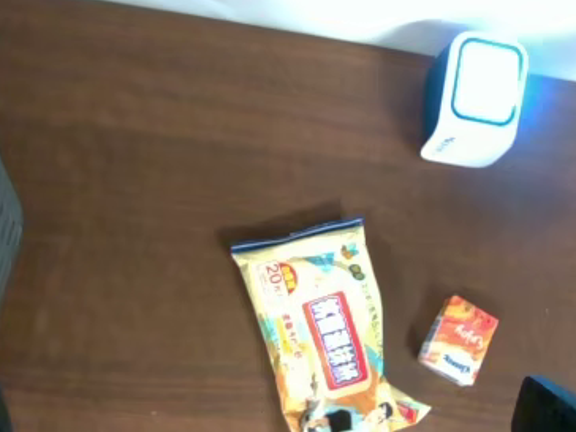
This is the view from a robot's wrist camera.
Now find how far the point at (337, 73) is from the point at (38, 258). Give it in centimetres.
38.4 centimetres.
is the point at (337, 73) further away than 30 centimetres from cam
Yes.
Can you tell how far the point at (225, 429) is from the camera, in centimetres?
47.3 centimetres.
Distance of the point at (341, 19) from the lens, in centimetres?
59.9 centimetres.
Does the point at (38, 258) fall at a range of less than 20 centimetres from the camera?
No.
What's the camera depth reading for the point at (253, 255), in centimetres?
50.4 centimetres.
What's the camera depth reading for the point at (260, 163), in centimetres?
55.6 centimetres.
